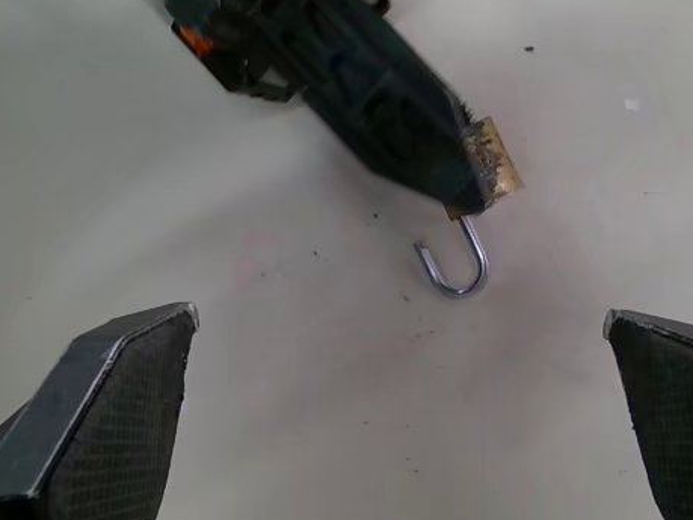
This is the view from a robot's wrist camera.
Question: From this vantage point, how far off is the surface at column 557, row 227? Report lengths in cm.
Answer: 19.4 centimeters, roughly.

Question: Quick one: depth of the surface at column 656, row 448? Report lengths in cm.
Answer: Its depth is about 8.6 centimeters.

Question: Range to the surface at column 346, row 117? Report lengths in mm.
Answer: The camera is 153 millimeters from the surface at column 346, row 117.

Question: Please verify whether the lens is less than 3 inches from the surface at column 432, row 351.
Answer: No.

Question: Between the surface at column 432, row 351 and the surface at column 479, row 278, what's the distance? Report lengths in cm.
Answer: My estimate is 2.9 centimeters.

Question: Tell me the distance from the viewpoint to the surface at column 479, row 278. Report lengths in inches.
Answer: 7.4 inches.

